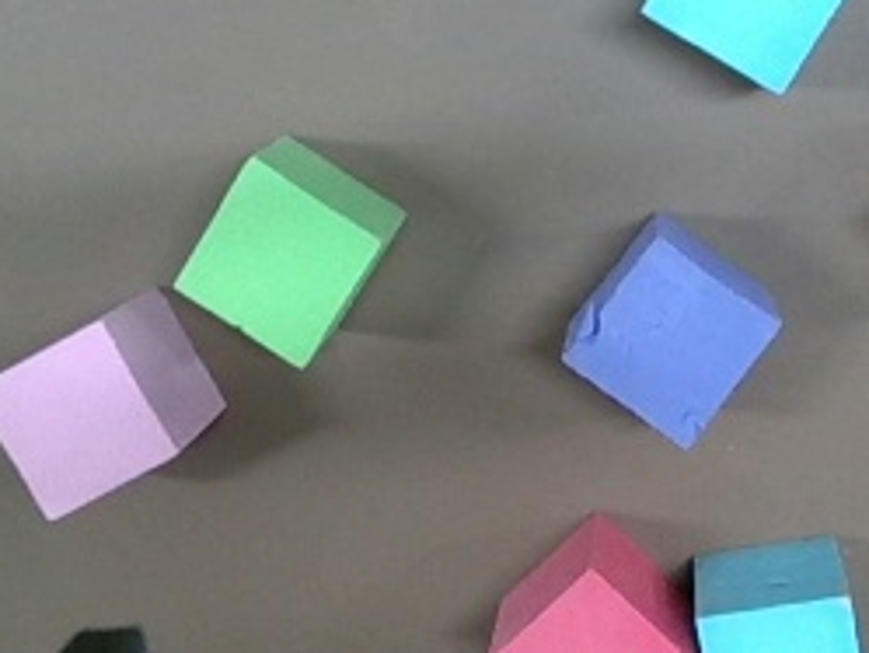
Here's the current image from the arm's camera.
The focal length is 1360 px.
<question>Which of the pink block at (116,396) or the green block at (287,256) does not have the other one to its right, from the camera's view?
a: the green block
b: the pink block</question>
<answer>a</answer>
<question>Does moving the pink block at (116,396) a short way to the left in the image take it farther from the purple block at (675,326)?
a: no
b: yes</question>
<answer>b</answer>
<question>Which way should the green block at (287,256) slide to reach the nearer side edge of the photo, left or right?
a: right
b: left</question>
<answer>b</answer>
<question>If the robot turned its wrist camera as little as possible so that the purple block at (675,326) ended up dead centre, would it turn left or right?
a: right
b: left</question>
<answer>a</answer>
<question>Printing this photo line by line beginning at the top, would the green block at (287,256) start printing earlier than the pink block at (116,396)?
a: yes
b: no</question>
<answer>a</answer>
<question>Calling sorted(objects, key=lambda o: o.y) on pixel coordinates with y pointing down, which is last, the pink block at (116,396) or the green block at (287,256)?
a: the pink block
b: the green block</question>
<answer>a</answer>
